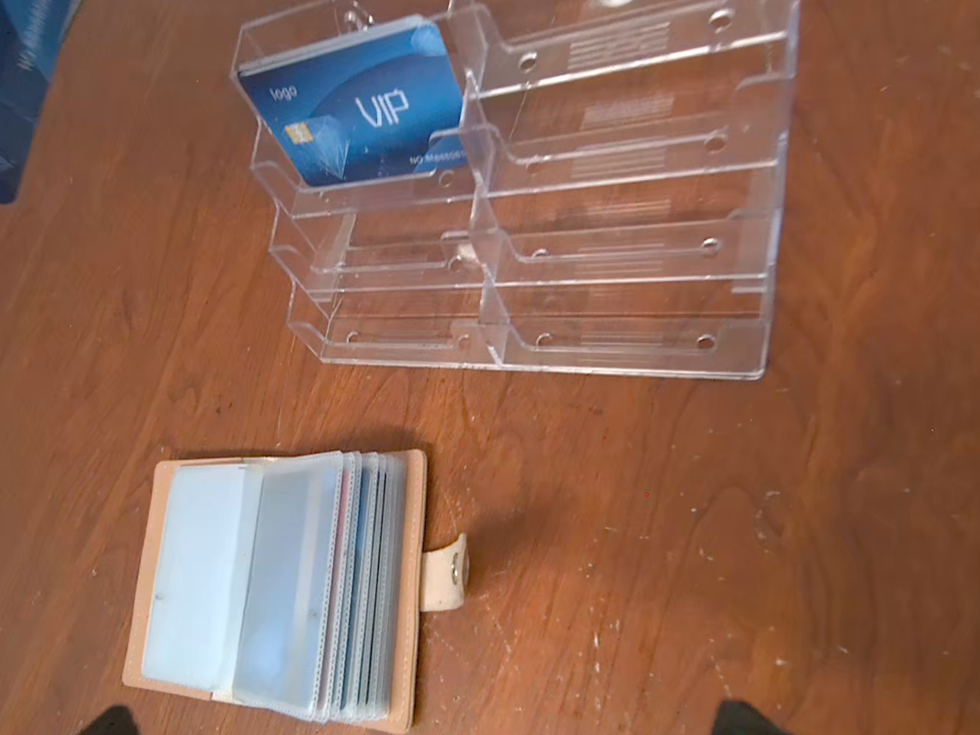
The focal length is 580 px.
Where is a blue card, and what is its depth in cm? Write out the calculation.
Position in the image: (357, 100)
Edges: (275, 137), (457, 84)
Span in the image = √((457 - 275)² + (137 - 84)²) = 190 px
Real span ≈ 7.8 cm
Depth = focal length × real span / span in the image = 580 × 7.8 / 190 = 23.8 cm
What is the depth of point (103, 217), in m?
0.431
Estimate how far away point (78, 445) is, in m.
0.369
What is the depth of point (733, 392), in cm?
20.6
